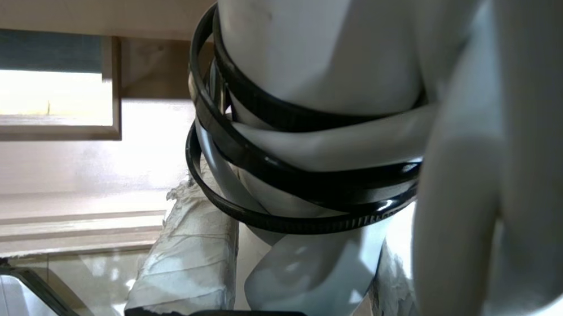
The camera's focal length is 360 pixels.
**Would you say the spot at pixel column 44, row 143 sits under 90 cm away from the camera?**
Yes

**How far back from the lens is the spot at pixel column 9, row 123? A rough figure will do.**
About 53 cm

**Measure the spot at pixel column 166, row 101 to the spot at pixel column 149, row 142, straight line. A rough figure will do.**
About 9 cm

